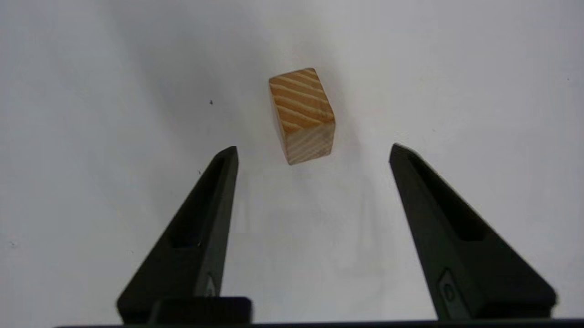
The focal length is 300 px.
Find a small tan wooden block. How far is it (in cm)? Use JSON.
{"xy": [302, 116], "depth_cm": 13.4}
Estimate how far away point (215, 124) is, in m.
0.152
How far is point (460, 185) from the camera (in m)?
0.194
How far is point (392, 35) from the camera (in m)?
0.156
